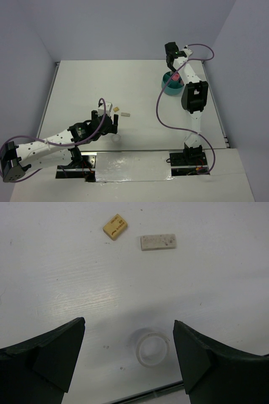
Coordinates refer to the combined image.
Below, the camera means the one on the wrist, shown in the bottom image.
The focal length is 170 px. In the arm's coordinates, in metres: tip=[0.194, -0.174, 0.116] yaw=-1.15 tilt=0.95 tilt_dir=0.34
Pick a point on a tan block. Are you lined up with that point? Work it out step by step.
Tan block: pixel (114, 226)
Spot straight below the gripper: (122, 319)
Offset right in the picture ≈ -0.014 m
Offset up in the picture ≈ 0.138 m
Picture right, in the arm's axes = (cos(yaw), sin(yaw)) = (cos(-1.15), sin(-1.15)) = (0.408, -0.913)
Picture up, in the arm's axes = (-sin(yaw), cos(yaw)) = (0.913, 0.408)
Move = offset right × picture right + offset up × picture up = -0.014 × (0.408, -0.913) + 0.138 × (0.913, 0.408) = (0.120, 0.069) m
Goal = tip + move = (0.194, -0.174) + (0.120, 0.069) = (0.314, -0.105) m
Length of the move = √(0.120² + 0.069²) = 0.138 m
Lined up (within 0.02 m)? 0.138 ≥ 0.02, so no
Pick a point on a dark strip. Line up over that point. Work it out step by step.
Dark strip: pixel (147, 395)
Spot straight below the gripper: (122, 319)
Offset right in the picture ≈ 0.039 m
Offset up in the picture ≈ -0.118 m
Picture right, in the arm's axes = (cos(yaw), sin(yaw)) = (cos(-1.15), sin(-1.15)) = (0.408, -0.913)
Picture up, in the arm's axes = (-sin(yaw), cos(yaw)) = (0.913, 0.408)
Move = offset right × picture right + offset up × picture up = 0.039 × (0.408, -0.913) + (-0.118) × (0.913, 0.408) = (-0.092, -0.084) m
Goal = tip + move = (0.194, -0.174) + (-0.092, -0.084) = (0.102, -0.258) m
Length of the move = √((-0.092)² + (-0.084)²) = 0.125 m
Lined up to begin with (within 0.02 m)? 0.125 ≥ 0.02, so no
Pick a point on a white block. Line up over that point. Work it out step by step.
White block: pixel (158, 242)
Spot straight below the gripper: (122, 319)
Offset right in the picture ≈ 0.052 m
Offset up in the picture ≈ 0.118 m
Picture right, in the arm's axes = (cos(yaw), sin(yaw)) = (cos(-1.15), sin(-1.15)) = (0.408, -0.913)
Picture up, in the arm's axes = (-sin(yaw), cos(yaw)) = (0.913, 0.408)
Move = offset right × picture right + offset up × picture up = 0.052 × (0.408, -0.913) + 0.118 × (0.913, 0.408) = (0.129, 0.001) m
Goal = tip + move = (0.194, -0.174) + (0.129, 0.001) = (0.323, -0.173) m
Length of the move = √(0.129² + 0.001²) = 0.129 m
Lined up to begin with (within 0.02 m)? 0.129 ≥ 0.02, so no
